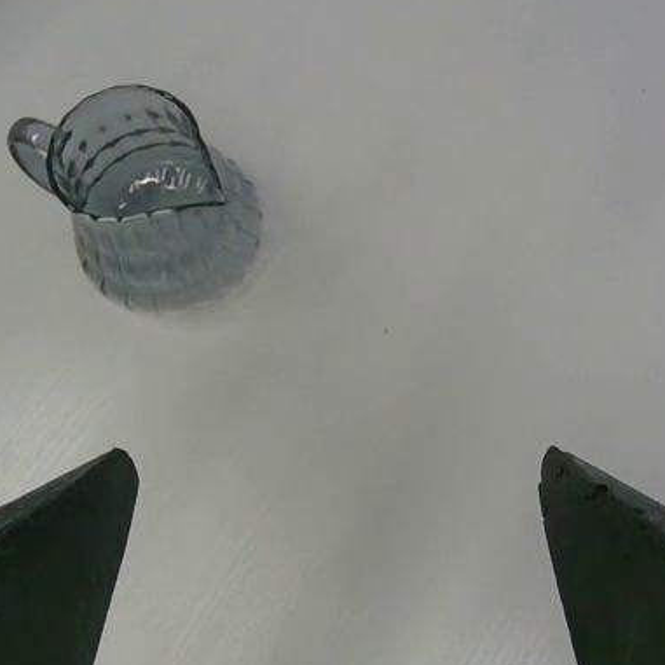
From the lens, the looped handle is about 34.8 cm away.
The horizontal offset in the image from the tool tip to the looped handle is 16.2 cm left.
